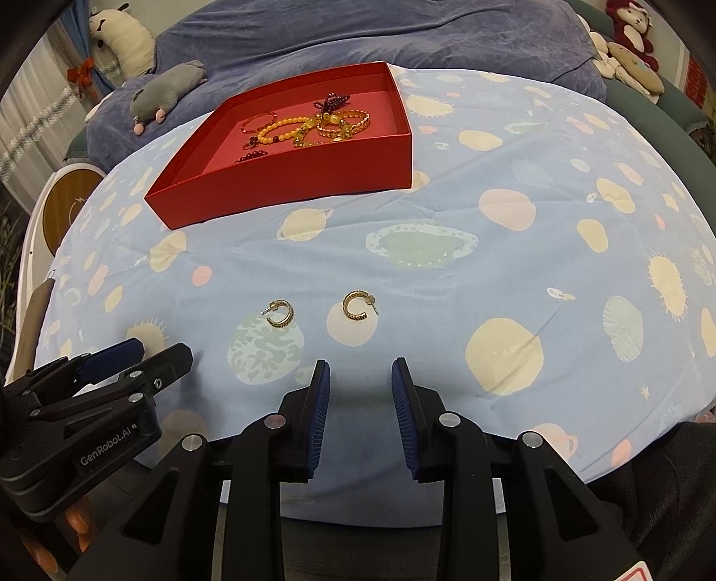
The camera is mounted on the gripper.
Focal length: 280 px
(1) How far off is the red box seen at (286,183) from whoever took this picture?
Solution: 19.5 cm
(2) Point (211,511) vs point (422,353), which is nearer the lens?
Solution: point (211,511)
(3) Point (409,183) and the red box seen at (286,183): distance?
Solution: 9.4 cm
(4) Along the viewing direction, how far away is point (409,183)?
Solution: 19.7 cm
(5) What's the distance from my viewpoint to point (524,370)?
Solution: 12.7 cm
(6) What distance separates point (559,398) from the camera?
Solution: 11.5 cm
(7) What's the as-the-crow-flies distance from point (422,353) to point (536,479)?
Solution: 9.5 cm
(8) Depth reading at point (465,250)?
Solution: 16.8 cm
